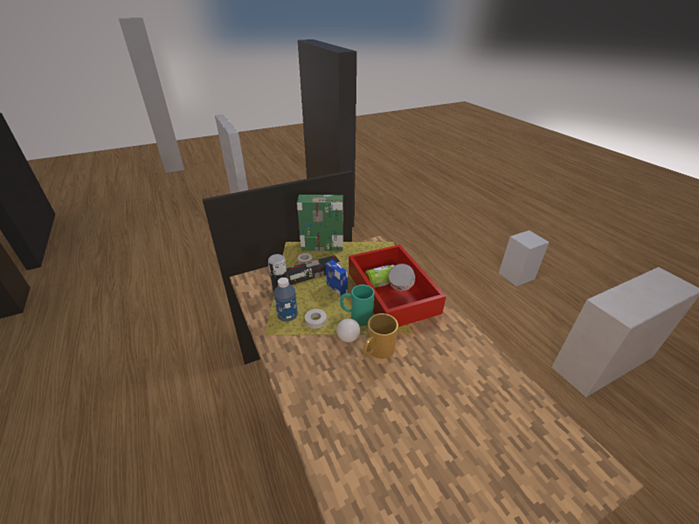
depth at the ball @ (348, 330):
1.03 metres
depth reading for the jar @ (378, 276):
1.22 metres
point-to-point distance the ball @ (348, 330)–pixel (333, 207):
0.49 metres
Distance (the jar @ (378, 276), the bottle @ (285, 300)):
0.32 metres
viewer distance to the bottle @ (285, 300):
1.08 metres
